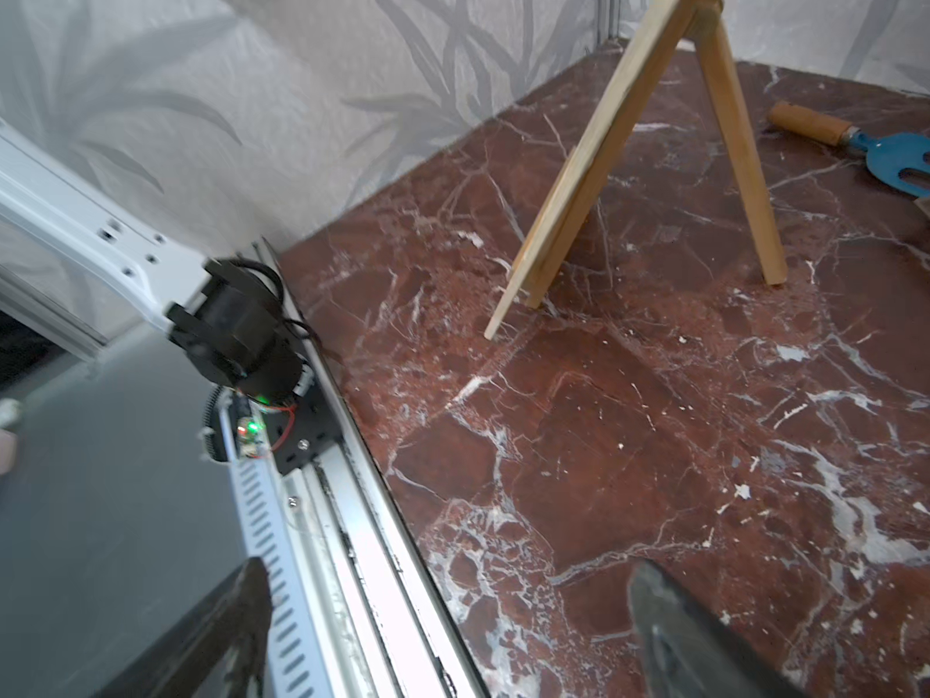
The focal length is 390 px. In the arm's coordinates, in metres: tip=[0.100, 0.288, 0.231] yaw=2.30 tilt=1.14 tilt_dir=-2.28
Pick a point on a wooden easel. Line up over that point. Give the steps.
Wooden easel: at (747, 164)
Spot straight below the gripper: (541, 642)
Error right in the picture ~ 0.204 m
Error up in the picture ~ 0.271 m
Picture right, in the arm's axes = (cos(yaw), sin(yaw)) = (cos(2.30), sin(2.30)) = (-0.666, 0.746)
Picture up, in the arm's axes = (-sin(yaw), cos(yaw)) = (-0.746, -0.666)
Move = error right * picture right + error up * picture up = 0.204 * (-0.666, 0.746) + 0.271 * (-0.746, -0.666) = (-0.338, -0.028) m
Target = tip + move = (0.100, 0.288) + (-0.338, -0.028) = (-0.238, 0.260) m
Length of the move = sqrt((-0.338)**2 + (-0.028)**2) = 0.339 m
Lined up to begin with (within 0.02 m)? 0.339 >= 0.02, so no
